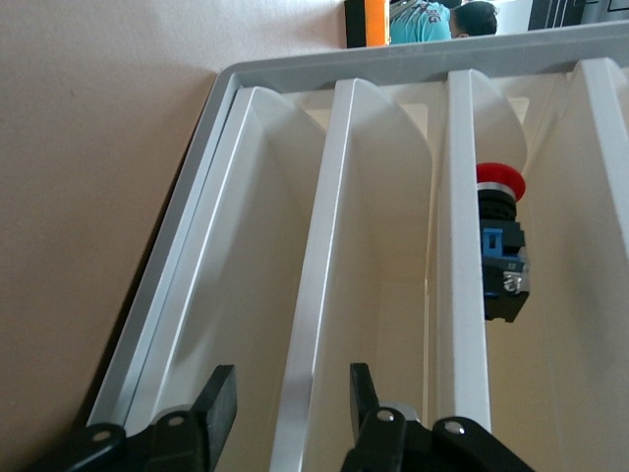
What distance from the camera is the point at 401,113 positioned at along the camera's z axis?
23.4 centimetres

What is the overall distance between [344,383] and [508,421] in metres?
0.13

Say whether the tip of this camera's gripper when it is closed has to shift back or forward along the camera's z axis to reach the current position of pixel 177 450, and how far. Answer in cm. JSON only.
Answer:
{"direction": "back", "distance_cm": 7.0}

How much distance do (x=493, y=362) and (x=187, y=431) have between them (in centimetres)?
22.7

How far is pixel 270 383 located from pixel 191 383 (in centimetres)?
11.1

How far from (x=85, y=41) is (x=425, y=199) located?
0.731ft

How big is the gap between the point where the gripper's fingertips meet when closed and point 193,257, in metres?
0.08

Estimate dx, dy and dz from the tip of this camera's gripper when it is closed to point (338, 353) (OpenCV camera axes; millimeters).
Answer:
(21, -5, 30)

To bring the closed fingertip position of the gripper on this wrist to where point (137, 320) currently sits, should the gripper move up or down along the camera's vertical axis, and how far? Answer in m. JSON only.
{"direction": "up", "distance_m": 0.025}

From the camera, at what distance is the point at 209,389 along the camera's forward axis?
136 mm

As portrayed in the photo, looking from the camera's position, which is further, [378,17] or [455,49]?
[378,17]

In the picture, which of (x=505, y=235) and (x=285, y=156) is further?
(x=285, y=156)

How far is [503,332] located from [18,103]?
28.5 centimetres

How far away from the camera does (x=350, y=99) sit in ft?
0.73

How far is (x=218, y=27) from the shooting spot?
249 millimetres

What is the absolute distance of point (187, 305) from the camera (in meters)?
0.18

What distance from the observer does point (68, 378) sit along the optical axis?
5.98 inches

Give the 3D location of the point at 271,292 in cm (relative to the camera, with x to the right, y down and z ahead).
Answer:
(-3.5, 4.0, 29.0)

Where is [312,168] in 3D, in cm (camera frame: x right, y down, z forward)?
(-0.4, -5.5, 29.5)

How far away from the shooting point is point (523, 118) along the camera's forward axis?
234mm

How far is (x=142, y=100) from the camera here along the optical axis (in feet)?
0.61

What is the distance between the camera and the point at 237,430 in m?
0.23

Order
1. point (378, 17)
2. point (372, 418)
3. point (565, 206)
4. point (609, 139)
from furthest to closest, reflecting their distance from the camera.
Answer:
1. point (378, 17)
2. point (565, 206)
3. point (609, 139)
4. point (372, 418)

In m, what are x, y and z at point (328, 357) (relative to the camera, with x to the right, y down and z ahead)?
(0.005, 0.054, 0.175)

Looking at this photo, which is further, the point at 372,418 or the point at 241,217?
the point at 241,217

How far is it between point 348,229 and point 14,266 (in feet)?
0.50

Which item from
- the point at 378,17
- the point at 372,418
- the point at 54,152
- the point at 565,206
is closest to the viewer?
the point at 372,418
